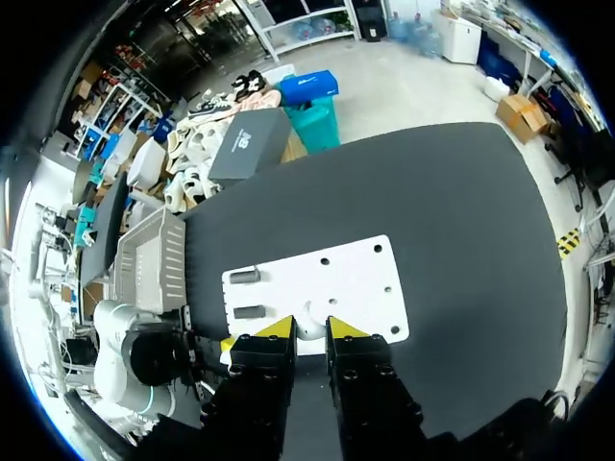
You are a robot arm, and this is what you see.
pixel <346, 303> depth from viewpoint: 11.0 in
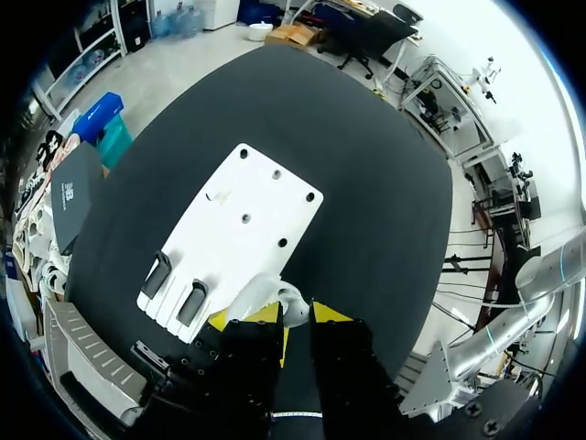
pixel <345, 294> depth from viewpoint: 11.4 in
